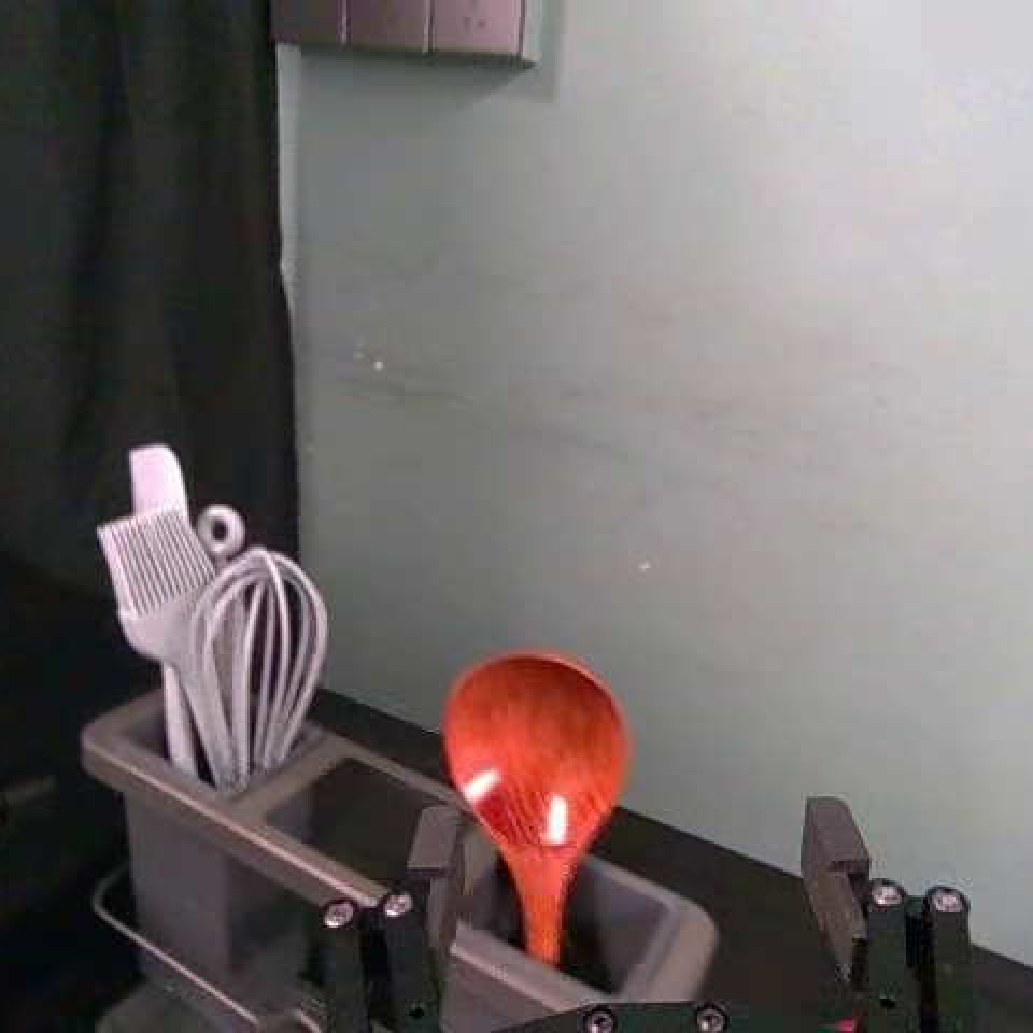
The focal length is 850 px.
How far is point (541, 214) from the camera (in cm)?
77.1
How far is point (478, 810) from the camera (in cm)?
27.7
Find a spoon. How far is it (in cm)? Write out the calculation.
Position in the image: (536, 756)
Opposite edges: (484, 828), (630, 764)
Apparent size = sqrt((630 - 484)^2 + (828 - 764)^2) = 159 px
Physical size ≈ 5.2 cm
Distance from the camera = focal length * physical size / apparent size = 850 * 5.2 / 159 = 27.8 cm
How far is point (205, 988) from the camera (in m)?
0.31
